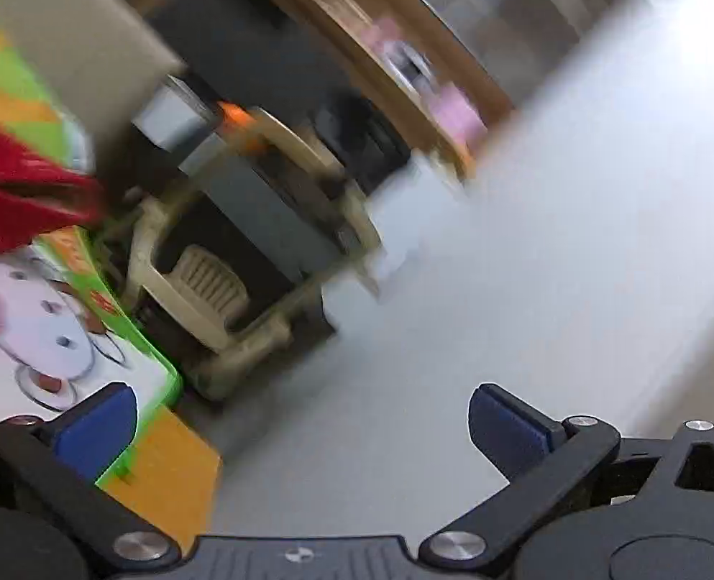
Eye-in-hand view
depth from camera for the pale plastic chair at 213,295
(in centimetres) No need to be exact. Say it as you would aloud.
One hundred twenty-eight centimetres
Is the distance from the camera to point 495,3 smaller than the distance from the camera to point 559,134? (Y/N)
N
What is the distance between the pale plastic chair at 213,295 and point 413,499, measured point to point? (in centimetres) No need to be exact. Say it as you would aloud.
Seventy-two centimetres
Of point 7,474 and point 196,348, which has the smaller depth?
Point 7,474
How much distance separates the camera from point 453,78? (in centimetres) No need to be exact. Say it as you would aloud.
Two hundred ten centimetres
Point 413,499 or point 124,271: which one is farther away from the camera?
Point 124,271
